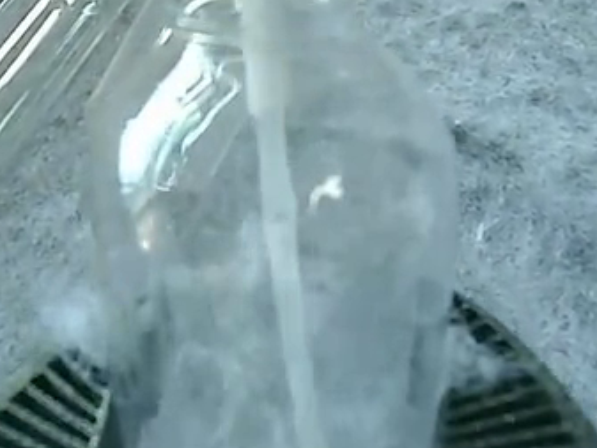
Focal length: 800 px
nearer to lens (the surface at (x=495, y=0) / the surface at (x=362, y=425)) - The surface at (x=362, y=425).
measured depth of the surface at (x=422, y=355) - 104 millimetres.
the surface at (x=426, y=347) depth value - 104 millimetres.
